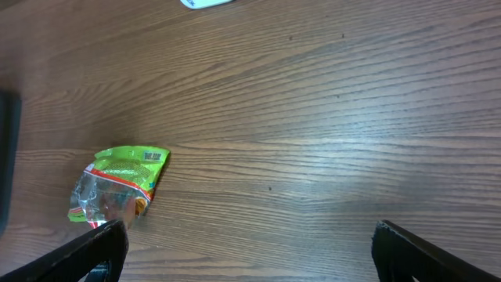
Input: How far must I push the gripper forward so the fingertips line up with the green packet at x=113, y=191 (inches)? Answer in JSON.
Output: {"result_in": 9.3}
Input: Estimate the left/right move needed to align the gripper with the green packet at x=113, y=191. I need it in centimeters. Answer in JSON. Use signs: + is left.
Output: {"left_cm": 20.2}
